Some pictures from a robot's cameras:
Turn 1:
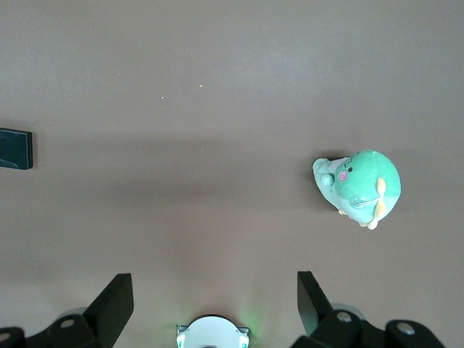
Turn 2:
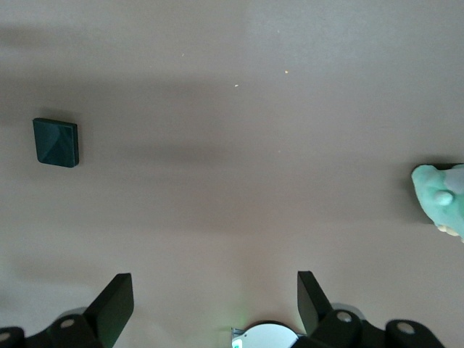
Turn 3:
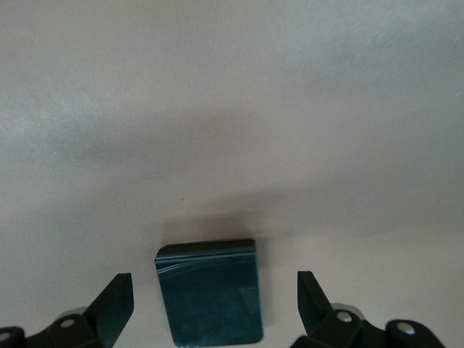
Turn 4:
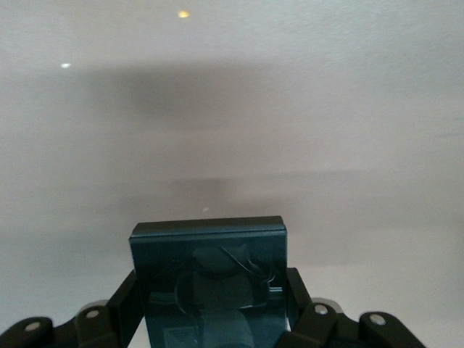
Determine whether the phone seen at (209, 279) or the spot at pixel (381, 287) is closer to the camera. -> That's the phone seen at (209, 279).
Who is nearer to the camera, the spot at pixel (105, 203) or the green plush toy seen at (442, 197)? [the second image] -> The green plush toy seen at (442, 197), by the look of it.
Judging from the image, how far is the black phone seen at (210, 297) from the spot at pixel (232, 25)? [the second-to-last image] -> That's roughly 18.1 centimetres.
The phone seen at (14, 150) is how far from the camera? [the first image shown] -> I'd say 59.5 centimetres.
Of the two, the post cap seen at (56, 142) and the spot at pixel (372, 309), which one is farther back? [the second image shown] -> It's the spot at pixel (372, 309).
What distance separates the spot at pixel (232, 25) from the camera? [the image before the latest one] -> Around 16.6 centimetres.
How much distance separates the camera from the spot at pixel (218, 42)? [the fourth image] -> 17.4 centimetres, roughly.
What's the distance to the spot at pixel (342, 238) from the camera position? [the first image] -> 65.9 centimetres, roughly.
